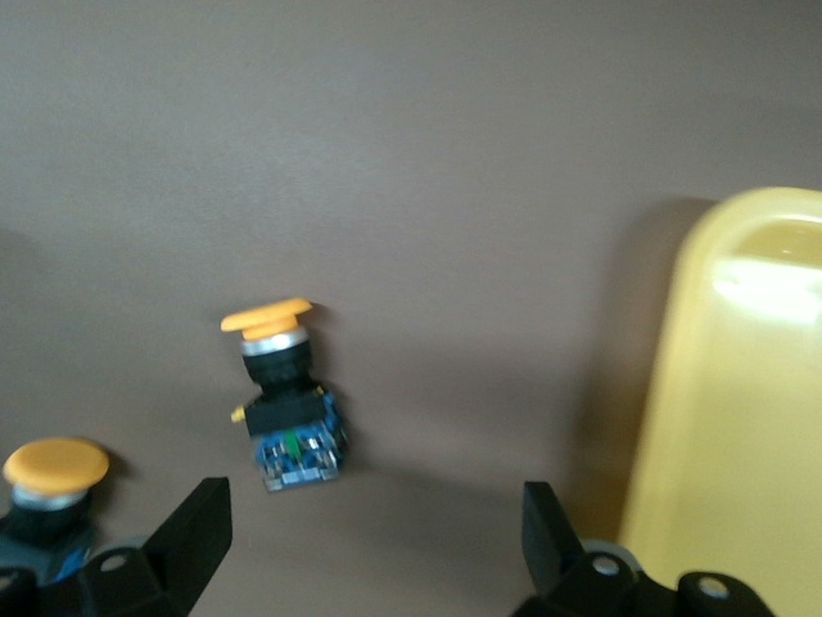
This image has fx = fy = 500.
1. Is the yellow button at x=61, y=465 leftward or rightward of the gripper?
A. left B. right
A. left
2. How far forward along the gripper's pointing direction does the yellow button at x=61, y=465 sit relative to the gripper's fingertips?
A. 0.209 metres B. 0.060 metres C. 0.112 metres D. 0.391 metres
B. 0.060 metres
